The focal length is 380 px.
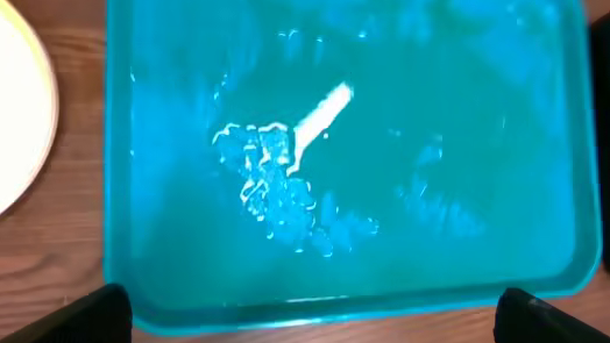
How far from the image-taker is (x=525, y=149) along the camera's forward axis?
342 millimetres

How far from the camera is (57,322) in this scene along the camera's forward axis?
7.2cm

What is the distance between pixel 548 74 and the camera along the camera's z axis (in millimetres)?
353

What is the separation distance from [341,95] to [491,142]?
0.475 ft

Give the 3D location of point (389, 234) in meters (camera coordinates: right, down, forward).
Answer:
(0.069, 0.052, 0.309)

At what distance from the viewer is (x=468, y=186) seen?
32.7 cm

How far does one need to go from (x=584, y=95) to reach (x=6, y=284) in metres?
0.49

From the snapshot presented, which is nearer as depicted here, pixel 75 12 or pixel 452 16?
pixel 75 12

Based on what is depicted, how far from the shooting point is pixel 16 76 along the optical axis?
0.26 m

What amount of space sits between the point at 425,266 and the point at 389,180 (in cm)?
7.8

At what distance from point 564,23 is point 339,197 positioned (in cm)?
28.1

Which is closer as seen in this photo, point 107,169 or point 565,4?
point 107,169

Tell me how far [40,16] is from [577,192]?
470 mm

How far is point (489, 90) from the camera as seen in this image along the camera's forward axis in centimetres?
33.9

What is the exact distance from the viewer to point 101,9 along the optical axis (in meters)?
0.28

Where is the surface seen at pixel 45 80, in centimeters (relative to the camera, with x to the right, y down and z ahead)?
(-17.0, -6.0, 25.1)

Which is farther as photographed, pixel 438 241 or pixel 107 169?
pixel 438 241

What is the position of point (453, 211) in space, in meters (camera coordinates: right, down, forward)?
(0.128, 0.034, 0.322)

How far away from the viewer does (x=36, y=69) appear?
0.25 meters

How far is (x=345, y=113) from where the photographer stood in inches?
12.18
